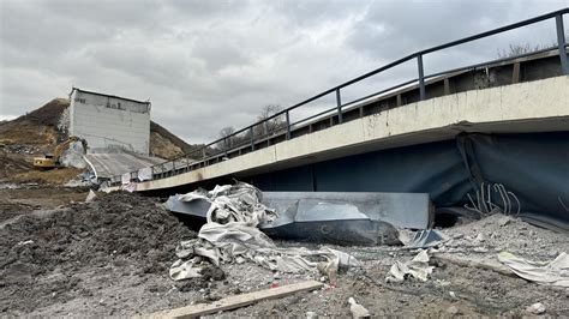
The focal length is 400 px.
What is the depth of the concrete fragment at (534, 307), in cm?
384.2
